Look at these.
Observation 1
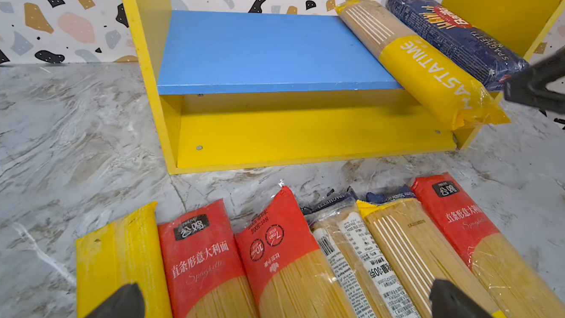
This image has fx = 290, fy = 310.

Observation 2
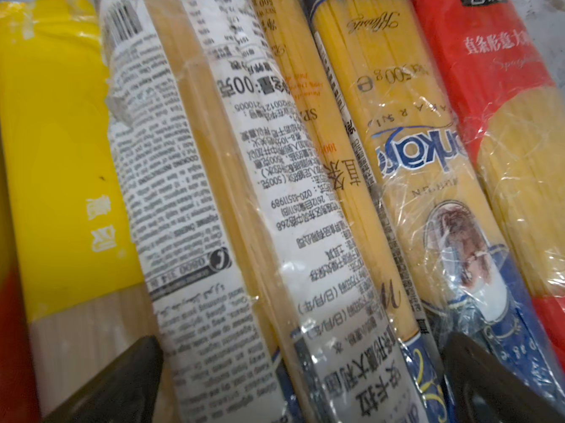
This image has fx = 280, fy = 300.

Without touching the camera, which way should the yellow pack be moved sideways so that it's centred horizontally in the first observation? Left.
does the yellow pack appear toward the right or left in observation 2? Left.
